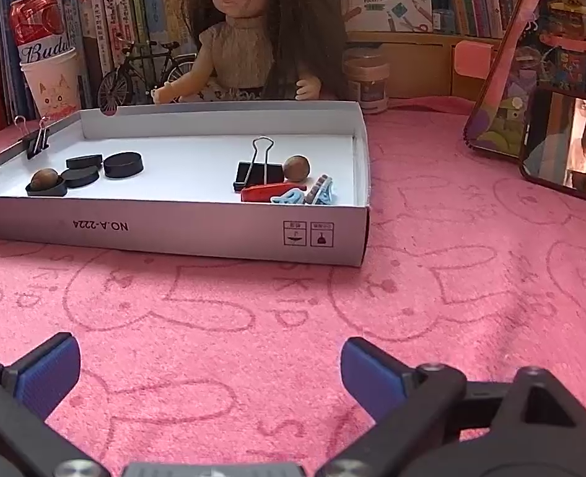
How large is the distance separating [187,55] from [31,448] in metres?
0.60

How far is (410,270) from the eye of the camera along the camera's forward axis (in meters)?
0.25

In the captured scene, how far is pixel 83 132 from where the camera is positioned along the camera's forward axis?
0.47 meters

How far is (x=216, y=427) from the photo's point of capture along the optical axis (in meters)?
0.16

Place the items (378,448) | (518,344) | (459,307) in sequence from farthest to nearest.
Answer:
(459,307), (518,344), (378,448)

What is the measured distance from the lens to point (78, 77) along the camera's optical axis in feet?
1.93

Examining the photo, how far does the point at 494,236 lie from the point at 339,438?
0.600ft

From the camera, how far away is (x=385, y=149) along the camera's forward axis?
42.5 cm

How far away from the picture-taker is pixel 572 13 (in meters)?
0.32

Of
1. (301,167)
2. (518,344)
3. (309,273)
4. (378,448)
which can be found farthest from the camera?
(301,167)

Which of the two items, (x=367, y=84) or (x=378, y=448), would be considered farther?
(x=367, y=84)

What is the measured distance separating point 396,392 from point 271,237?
157 mm

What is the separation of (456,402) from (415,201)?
0.839 feet

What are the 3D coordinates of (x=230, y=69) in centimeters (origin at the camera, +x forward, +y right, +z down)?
(49.9, -6.7, -19.3)

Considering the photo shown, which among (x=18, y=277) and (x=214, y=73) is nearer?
(x=18, y=277)

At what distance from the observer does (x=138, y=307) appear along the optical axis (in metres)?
0.23

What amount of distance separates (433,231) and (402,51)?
1.117ft

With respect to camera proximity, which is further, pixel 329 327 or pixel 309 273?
pixel 309 273

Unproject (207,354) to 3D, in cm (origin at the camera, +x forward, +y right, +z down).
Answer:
(19.7, -3.7, 5.1)

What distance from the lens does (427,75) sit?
0.55 metres

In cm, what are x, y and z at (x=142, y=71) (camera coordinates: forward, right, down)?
(58.8, -20.4, -23.4)

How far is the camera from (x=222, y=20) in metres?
0.49

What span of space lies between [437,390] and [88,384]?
0.496 ft
